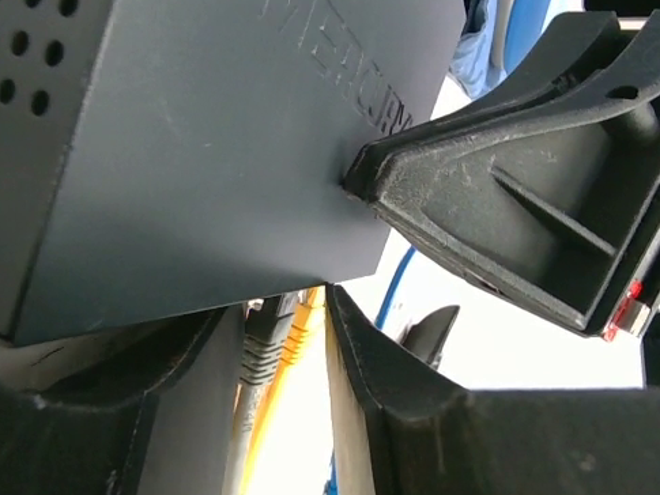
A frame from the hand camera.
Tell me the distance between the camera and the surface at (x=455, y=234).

13.4 centimetres.

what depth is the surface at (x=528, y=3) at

Approximately 35.1 centimetres.

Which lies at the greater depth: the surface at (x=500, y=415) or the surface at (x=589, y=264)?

The surface at (x=589, y=264) is the more distant one.

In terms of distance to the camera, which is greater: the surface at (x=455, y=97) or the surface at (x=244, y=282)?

Probably the surface at (x=455, y=97).

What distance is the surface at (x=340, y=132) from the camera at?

Somewhere near 11.2 centimetres.

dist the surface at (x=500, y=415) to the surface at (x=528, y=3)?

Roughly 38.0 centimetres.

